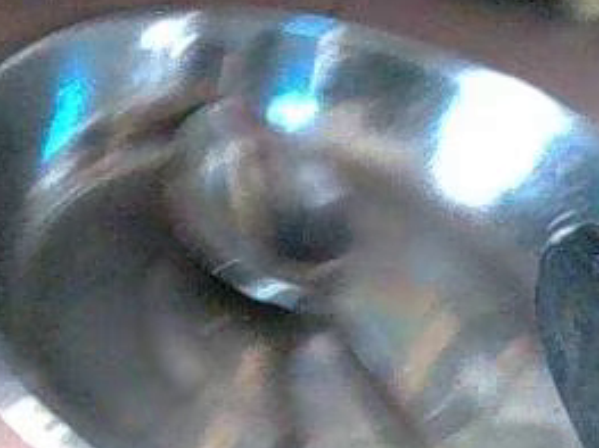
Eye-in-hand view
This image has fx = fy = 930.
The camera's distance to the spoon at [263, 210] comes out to 0.200 m.
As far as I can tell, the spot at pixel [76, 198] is 0.194 m from the camera.
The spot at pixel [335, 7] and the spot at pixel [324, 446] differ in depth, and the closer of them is the spot at pixel [324, 446].
